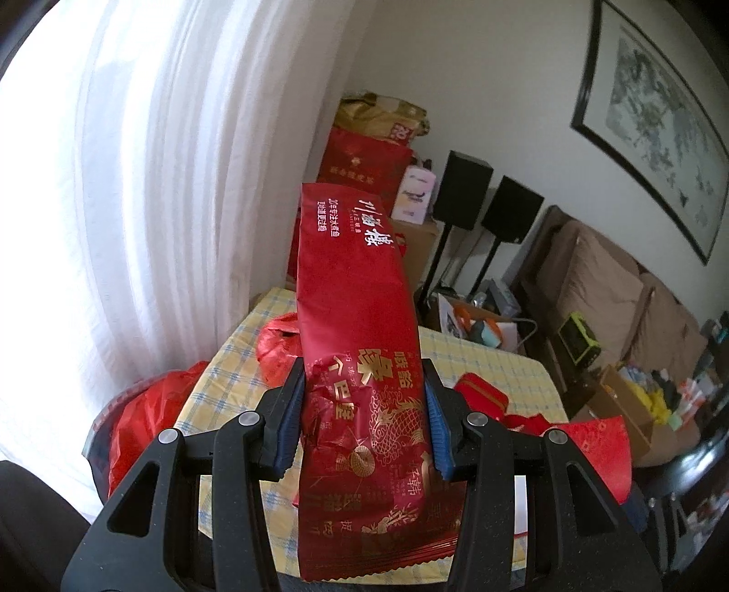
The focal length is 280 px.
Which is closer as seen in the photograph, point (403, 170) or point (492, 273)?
point (403, 170)

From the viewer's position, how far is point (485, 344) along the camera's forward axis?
813mm

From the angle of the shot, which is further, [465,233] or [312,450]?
[465,233]

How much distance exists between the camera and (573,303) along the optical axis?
0.85m

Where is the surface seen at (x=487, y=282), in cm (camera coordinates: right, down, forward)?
(59.3, -4.9, 123.7)

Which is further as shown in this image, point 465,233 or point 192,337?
point 465,233

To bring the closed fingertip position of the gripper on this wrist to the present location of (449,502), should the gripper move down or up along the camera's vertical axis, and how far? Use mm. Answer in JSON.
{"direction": "down", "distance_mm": 39}

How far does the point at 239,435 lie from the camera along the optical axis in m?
0.07

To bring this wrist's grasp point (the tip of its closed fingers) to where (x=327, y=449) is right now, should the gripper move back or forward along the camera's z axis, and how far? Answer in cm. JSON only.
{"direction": "back", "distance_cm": 4.7}

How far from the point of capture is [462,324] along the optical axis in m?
0.87

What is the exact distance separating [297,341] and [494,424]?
257mm

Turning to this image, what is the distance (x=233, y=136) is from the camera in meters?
0.29

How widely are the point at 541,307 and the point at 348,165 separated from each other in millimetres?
830

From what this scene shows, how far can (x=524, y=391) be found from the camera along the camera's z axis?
44.2 cm

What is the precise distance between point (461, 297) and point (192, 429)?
1086mm

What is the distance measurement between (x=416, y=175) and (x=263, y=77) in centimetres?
54.9

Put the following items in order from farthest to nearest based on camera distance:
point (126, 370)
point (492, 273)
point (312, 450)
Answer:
point (492, 273) > point (126, 370) > point (312, 450)

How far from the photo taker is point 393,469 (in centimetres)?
8.1

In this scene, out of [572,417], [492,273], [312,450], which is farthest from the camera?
[492,273]

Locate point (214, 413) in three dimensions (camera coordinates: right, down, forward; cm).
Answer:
(-17.6, 14.3, 28.0)

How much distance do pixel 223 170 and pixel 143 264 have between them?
0.19 m

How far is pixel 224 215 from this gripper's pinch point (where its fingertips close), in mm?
330

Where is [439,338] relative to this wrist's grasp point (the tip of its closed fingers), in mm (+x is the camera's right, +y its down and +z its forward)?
(146, 51, 384)

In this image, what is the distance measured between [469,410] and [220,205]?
0.39 metres

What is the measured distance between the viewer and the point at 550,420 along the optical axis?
1.267ft

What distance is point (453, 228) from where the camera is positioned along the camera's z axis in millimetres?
1158

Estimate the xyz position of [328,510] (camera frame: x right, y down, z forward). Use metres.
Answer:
(-0.011, 0.070, 0.071)
